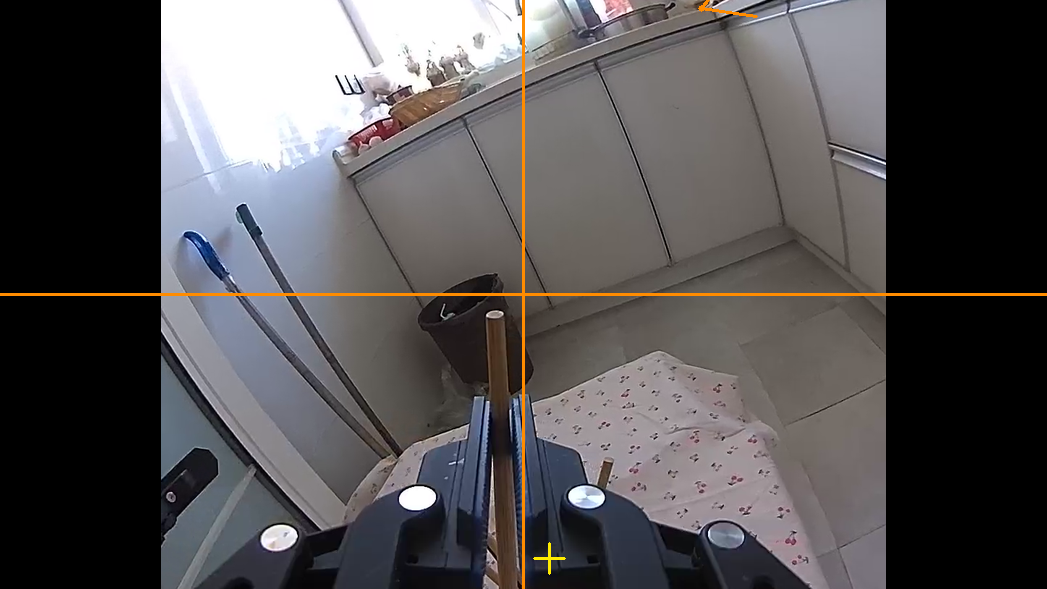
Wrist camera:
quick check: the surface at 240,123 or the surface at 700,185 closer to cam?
the surface at 240,123

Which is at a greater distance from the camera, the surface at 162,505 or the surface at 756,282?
the surface at 756,282

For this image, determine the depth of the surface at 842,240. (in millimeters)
866 millimeters

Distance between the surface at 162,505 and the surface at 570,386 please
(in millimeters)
1093 millimeters

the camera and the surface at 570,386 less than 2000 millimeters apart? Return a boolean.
true

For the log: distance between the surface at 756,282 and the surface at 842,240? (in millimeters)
345 millimeters

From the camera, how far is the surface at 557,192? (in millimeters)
1252 millimeters

